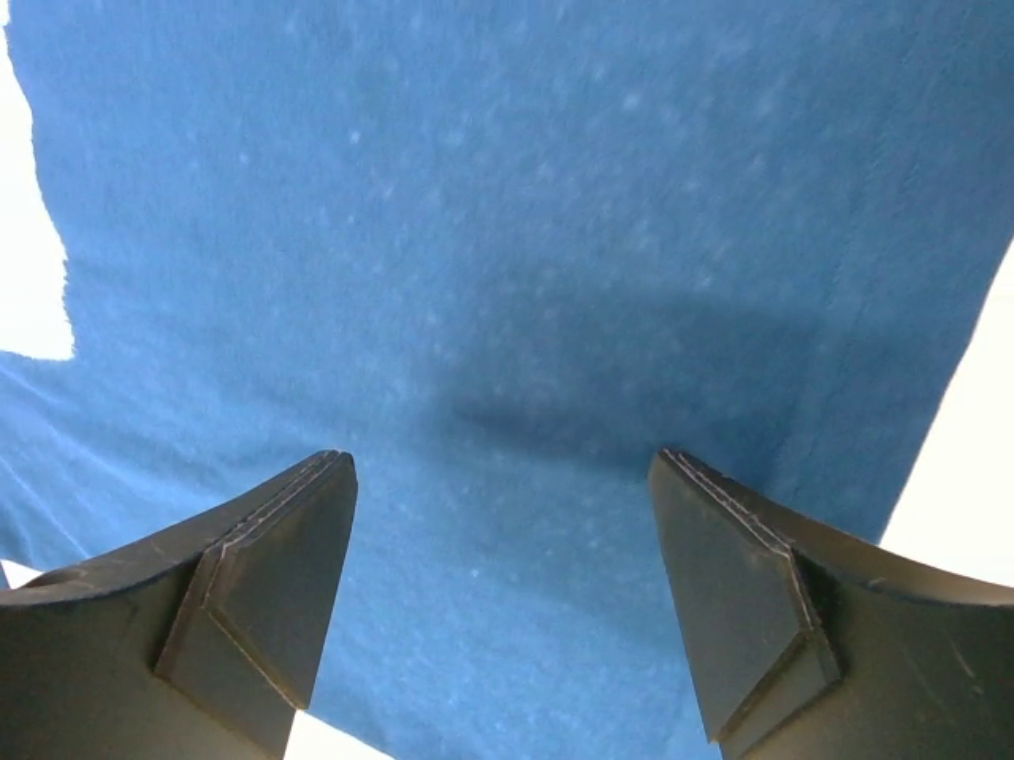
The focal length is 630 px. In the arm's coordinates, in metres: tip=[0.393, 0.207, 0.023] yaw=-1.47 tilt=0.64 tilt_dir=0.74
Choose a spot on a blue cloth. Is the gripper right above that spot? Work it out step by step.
Blue cloth: pixel (495, 249)
Where the gripper would land: (520, 426)
Error right in the picture ≈ -0.007 m
Error up in the picture ≈ 0.046 m
Picture right, in the arm's axes = (cos(yaw), sin(yaw)) = (cos(-1.47), sin(-1.47)) = (0.101, -0.995)
Picture up, in the arm's axes = (-sin(yaw), cos(yaw)) = (0.995, 0.101)
Move = error right × picture right + error up × picture up = -0.007 × (0.101, -0.995) + 0.046 × (0.995, 0.101) = (0.045, 0.012) m
Target = tip + move = (0.393, 0.207) + (0.045, 0.012) = (0.438, 0.219) m
Length of the move = √(0.045² + 0.012²) = 0.047 m
Lined up (within 0.02 m)? 0.047 ≥ 0.02, so no
